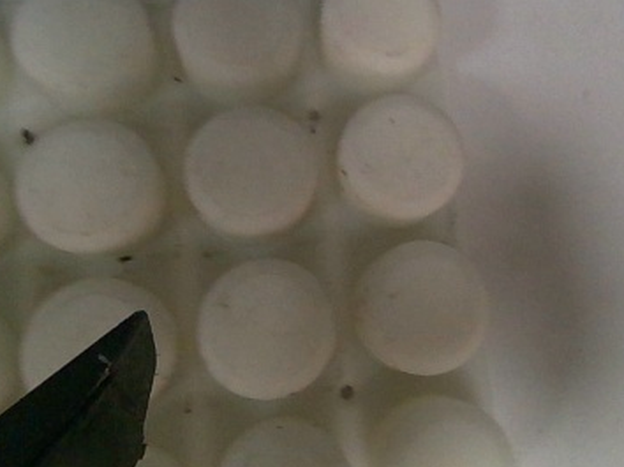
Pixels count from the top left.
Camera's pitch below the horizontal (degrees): 81
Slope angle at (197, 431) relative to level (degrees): 1
